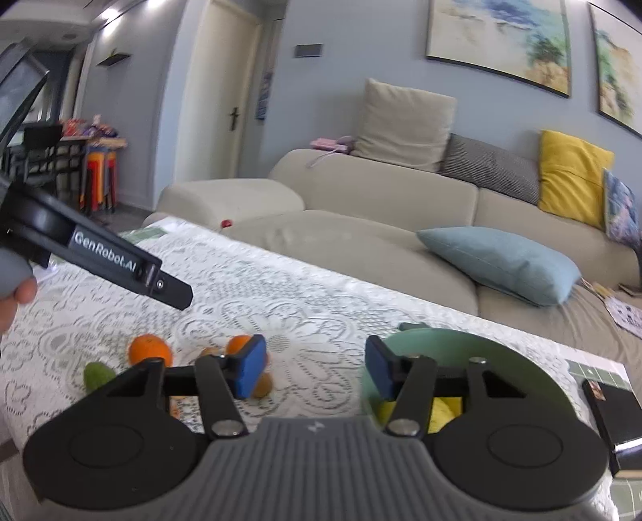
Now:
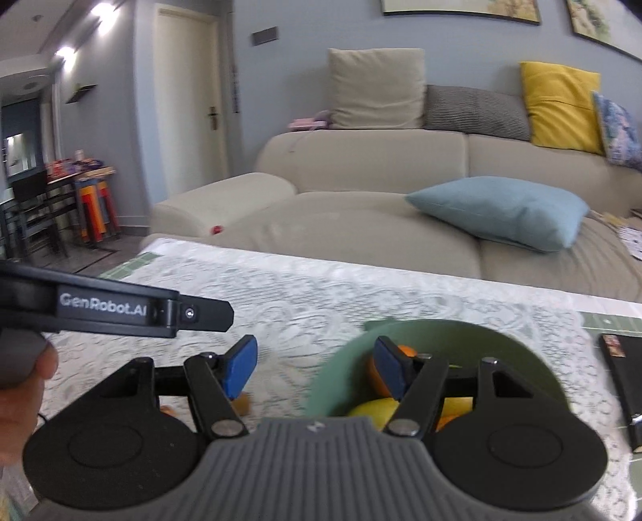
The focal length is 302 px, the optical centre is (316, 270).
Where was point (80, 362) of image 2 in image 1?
[76, 314]
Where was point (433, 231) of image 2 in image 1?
[438, 269]
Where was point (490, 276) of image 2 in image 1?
[487, 318]
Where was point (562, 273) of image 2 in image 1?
[552, 326]
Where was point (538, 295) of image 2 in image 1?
[531, 340]
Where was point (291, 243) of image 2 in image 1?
[303, 251]
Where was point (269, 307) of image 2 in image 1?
[284, 302]
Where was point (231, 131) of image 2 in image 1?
[248, 136]
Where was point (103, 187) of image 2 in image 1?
[112, 158]
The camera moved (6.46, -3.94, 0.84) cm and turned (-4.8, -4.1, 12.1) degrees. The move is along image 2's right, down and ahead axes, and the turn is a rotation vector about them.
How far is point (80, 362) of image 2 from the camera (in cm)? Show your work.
Match in image 1: (76, 314)
Lens distortion: too large to triangulate
Depth ≈ 32.9 cm
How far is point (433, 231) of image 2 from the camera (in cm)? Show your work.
Match in image 1: (438, 269)
Lens distortion: too large to triangulate
Depth ≈ 68.8 cm
